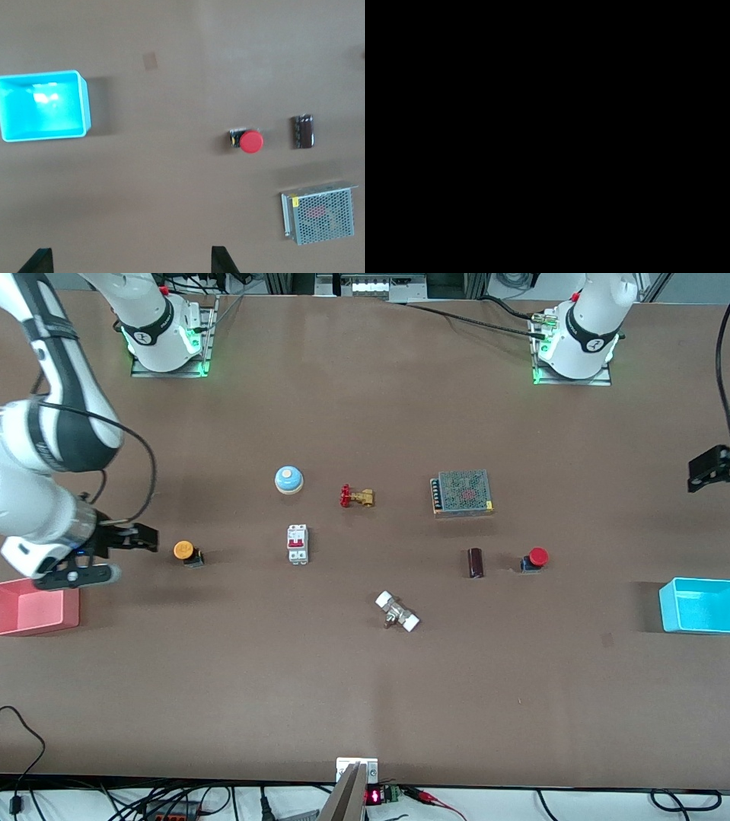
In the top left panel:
[INFO] left/right shift for the red button @ <247, 141>: 17 centimetres to the right
[INFO] gripper advance to level with the cyan box @ <41, 107>: 36 centimetres
[INFO] the cyan box @ <41, 107> in-plane end effector correction: 20 centimetres to the left, 12 centimetres up
